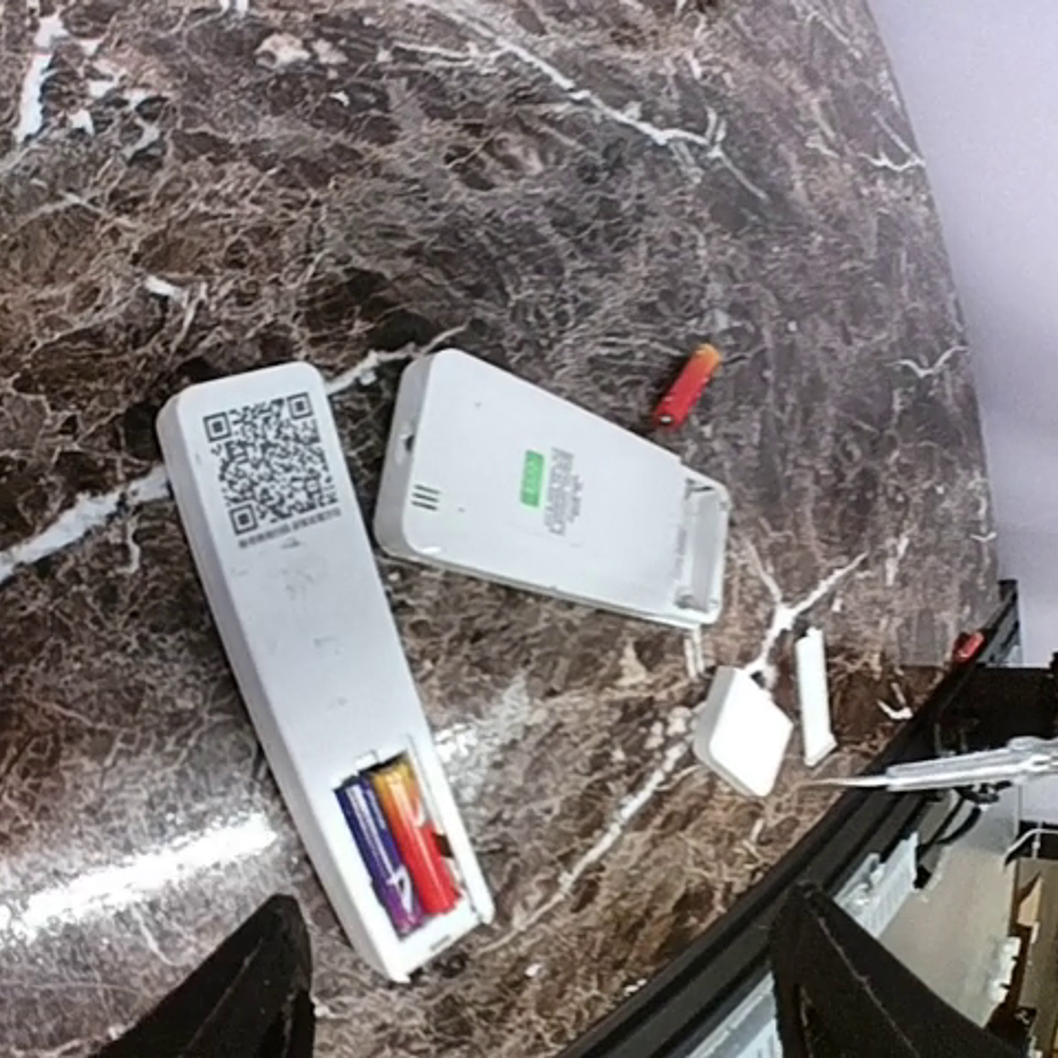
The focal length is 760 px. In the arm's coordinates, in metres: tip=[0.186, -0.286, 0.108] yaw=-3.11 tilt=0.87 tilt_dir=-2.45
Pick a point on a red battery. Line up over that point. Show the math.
Red battery: pixel (397, 787)
Going straight down, the gripper lands at: (276, 799)
Gap right in the picture ~ 0.028 m
Gap up in the picture ~ 0.001 m
Picture right, in the arm's axes = (cos(yaw), sin(yaw)) = (cos(-3.11), sin(-3.11)) = (-1.000, -0.032)
Picture up, in the arm's axes = (-sin(yaw), cos(yaw)) = (0.032, -1.000)
Move = gap right * picture right + gap up * picture up = 0.028 * (-1.000, -0.032) + 0.001 * (0.032, -1.000) = (-0.028, -0.002) m
Target = tip + move = (0.186, -0.286) + (-0.028, -0.002) = (0.158, -0.288) m
Length of the move = sqrt((-0.028)**2 + (-0.002)**2) = 0.028 m
Already lined up (within 0.02 m)? 0.028 >= 0.02, so no
